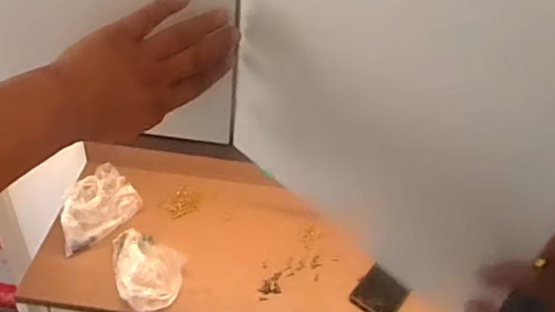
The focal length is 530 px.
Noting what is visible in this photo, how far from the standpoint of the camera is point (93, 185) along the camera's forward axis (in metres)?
1.006

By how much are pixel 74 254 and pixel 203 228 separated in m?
0.238

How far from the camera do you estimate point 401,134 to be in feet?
1.486

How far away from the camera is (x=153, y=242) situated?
97.9 centimetres

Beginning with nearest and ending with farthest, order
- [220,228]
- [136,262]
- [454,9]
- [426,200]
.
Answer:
[454,9] → [426,200] → [136,262] → [220,228]

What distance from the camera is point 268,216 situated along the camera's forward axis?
3.473ft

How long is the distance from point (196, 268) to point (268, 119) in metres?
0.508

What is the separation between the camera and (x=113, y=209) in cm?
101.7

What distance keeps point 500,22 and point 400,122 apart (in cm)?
11.3

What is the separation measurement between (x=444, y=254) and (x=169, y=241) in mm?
651

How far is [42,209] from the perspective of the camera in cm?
137.6

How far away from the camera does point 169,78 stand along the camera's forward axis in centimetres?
47.4

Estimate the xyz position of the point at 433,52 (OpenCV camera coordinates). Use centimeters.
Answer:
(12.3, -8.2, 42.1)

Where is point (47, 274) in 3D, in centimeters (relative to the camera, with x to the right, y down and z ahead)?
(-40.4, 20.8, 91.8)

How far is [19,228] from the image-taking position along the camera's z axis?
4.480ft

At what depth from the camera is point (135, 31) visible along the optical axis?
45.4 cm

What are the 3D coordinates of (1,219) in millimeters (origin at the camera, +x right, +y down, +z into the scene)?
(-709, 165, 1343)

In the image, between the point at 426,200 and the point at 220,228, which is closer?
the point at 426,200

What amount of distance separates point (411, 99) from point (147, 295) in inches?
23.69

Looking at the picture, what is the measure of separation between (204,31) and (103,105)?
111 millimetres

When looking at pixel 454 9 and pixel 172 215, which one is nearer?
pixel 454 9

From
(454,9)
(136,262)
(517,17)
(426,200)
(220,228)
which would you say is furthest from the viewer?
(220,228)

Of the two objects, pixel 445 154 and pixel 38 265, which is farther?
pixel 38 265
